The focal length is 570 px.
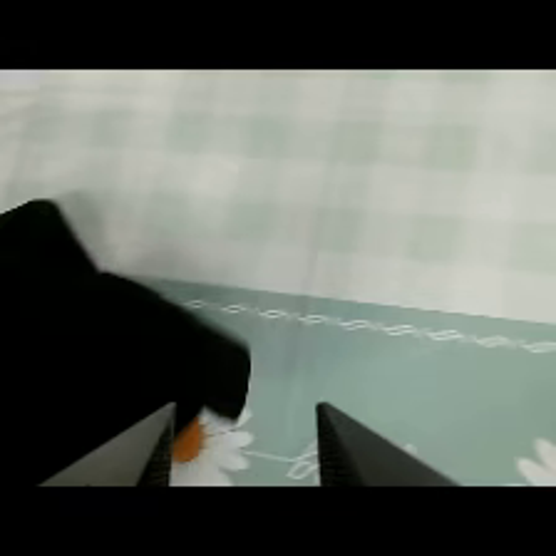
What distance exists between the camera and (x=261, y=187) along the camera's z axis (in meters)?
0.518

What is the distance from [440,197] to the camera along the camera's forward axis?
0.475 meters

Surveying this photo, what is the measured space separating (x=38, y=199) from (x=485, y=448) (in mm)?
470

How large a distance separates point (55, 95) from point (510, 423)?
0.530 meters

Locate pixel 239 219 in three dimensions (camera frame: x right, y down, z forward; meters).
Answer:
(-0.002, -0.082, 0.519)

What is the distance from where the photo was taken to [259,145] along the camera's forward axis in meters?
0.525

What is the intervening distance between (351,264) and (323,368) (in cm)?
9.2

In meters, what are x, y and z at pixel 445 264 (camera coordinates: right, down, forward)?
(0.167, -0.036, 0.465)

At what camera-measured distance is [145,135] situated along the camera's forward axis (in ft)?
1.833

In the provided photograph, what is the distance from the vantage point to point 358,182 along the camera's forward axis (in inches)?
19.47

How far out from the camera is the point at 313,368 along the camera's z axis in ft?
1.563

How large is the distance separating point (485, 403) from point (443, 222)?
0.150 metres

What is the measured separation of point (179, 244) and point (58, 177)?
0.514 feet

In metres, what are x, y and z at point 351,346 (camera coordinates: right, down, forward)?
(0.091, 0.031, 0.472)

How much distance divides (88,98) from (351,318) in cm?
35.3

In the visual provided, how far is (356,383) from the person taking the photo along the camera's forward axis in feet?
1.526

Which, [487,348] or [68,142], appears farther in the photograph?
[68,142]

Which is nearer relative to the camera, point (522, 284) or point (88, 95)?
point (522, 284)

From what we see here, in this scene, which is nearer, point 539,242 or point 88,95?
point 539,242

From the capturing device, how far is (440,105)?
0.485 m

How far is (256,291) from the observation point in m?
0.502
